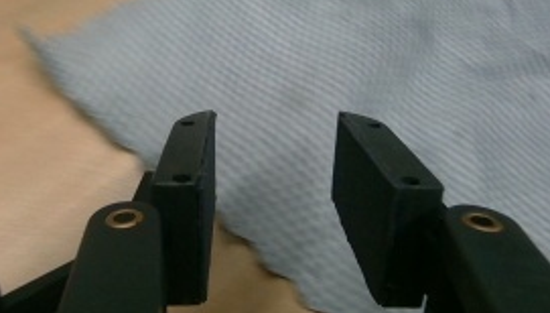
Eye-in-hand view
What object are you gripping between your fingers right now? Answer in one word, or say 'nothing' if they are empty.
Nothing
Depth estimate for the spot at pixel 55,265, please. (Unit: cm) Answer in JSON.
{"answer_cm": 10.7}
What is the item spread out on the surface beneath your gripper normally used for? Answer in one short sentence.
It looks like a cloth, which is normally used for wiping or drying things.
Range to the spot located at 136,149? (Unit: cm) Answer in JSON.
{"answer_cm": 12.4}
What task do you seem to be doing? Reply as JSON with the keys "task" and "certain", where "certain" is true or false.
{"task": "possibly handling or folding a cloth", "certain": false}
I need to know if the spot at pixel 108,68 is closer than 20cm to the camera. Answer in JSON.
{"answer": true}
